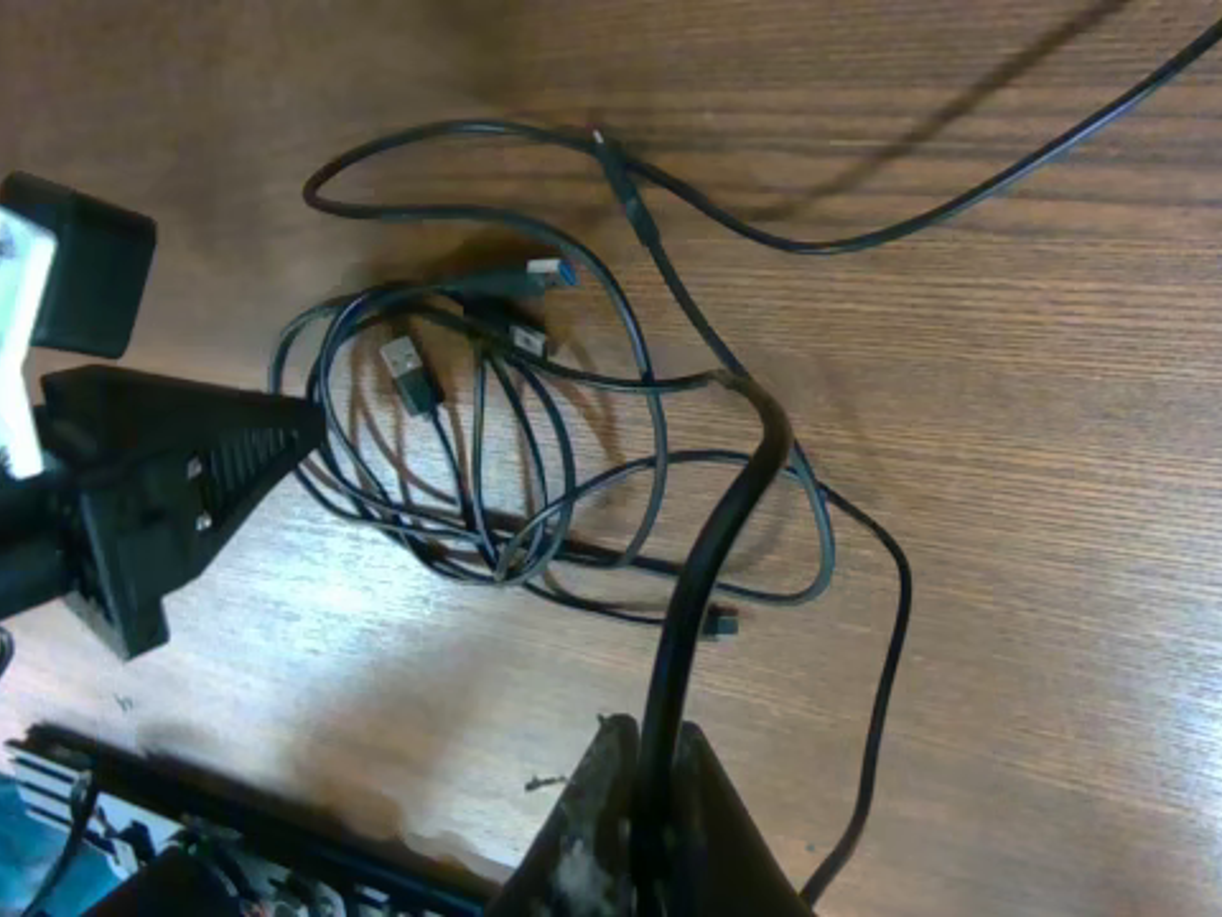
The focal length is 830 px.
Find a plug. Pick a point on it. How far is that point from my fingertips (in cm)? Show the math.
Where the fingertips would meet: at (658, 759), depth ≈ 9.5 cm
Plug: at (416, 383), depth ≈ 32.0 cm
Forward = object depth − fingertip depth = 32.0 − 9.5 = 22.5 cm
Right of the fingertips ≈ -9.4 cm
Down from the fingertips ≈ -6.3 cm
Distance = √(forward² + right² + down²) = √(22.5² + (-9.4)² + (-6.3)²) = 25.2 cm
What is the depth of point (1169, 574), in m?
0.235
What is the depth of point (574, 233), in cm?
28.0
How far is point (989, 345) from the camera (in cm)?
23.6
